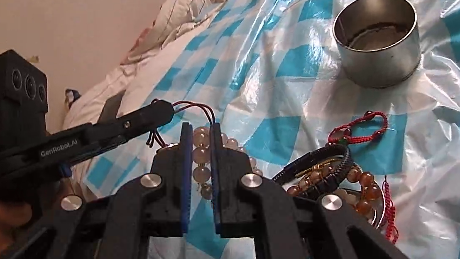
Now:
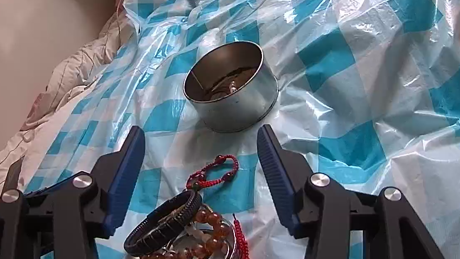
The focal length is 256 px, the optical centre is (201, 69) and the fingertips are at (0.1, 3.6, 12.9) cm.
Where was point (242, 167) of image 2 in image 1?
[390, 127]
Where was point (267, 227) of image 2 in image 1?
[415, 194]
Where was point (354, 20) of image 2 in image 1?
out of view
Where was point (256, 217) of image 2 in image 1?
[403, 182]
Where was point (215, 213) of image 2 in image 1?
[367, 172]
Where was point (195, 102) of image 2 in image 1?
[347, 50]
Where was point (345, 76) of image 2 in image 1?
out of view
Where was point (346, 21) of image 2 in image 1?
out of view
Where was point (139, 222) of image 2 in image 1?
[274, 174]
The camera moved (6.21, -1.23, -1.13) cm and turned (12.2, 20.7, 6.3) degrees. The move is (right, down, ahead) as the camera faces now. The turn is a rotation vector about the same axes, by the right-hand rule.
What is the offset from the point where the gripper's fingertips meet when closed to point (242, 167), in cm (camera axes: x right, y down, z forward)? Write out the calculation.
In image 1: (390, 127)
Lens distortion: too large to triangulate
Depth by eye ~ 21.4 cm
Right of the camera ~ 3.6 cm
Down from the camera ~ 8.7 cm
From the fingertips = (right, down, depth) - fingertips = (3.6, 8.7, 21.4) - (0.1, 3.6, 12.9) = (3.5, 5.1, 8.5) cm
Would closing now pinch that exact spot? no
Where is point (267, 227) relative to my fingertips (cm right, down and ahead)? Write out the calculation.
In image 1: (415, 194)
Lens distortion: too large to triangulate
Depth by eye ~ 14.5 cm
Right of the camera ~ 4.5 cm
Down from the camera ~ 10.7 cm
From the fingertips = (right, down, depth) - fingertips = (4.5, 10.7, 14.5) - (0.1, 3.6, 12.9) = (4.4, 7.1, 1.6) cm
Would closing now pinch that exact spot? no
